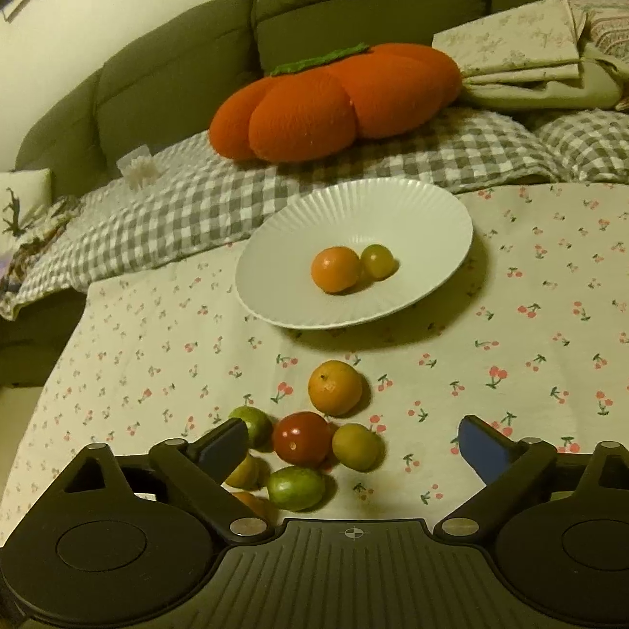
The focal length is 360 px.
In terms of actual physical length, which is longer, the red tomato seen at x=302, y=435 or the big orange pumpkin cushion seen at x=388, y=90?
big orange pumpkin cushion
in the photo, does the red tomato seen at x=302, y=435 have to go down or up to get to the white ribbed plate seen at x=420, y=221?
up
In comparison with the red tomato seen at x=302, y=435, is the white ribbed plate seen at x=420, y=221 positioned left or right in the photo?
right
Assuming the red tomato seen at x=302, y=435 stays put, should the big orange pumpkin cushion seen at x=388, y=90 be carried down or up in the picture to reach it?
down
